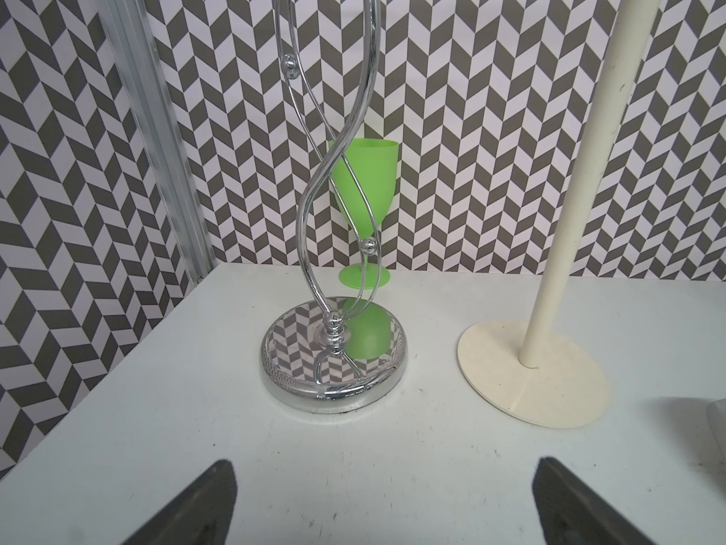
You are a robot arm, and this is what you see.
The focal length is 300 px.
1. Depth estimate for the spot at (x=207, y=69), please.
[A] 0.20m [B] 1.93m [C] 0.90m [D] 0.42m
D
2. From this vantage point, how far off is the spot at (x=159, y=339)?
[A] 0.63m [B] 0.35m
B
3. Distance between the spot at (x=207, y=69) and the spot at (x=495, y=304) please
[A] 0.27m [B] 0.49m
B
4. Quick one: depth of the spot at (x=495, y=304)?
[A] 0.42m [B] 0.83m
A
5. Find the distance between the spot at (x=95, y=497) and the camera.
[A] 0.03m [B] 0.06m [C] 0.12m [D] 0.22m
D
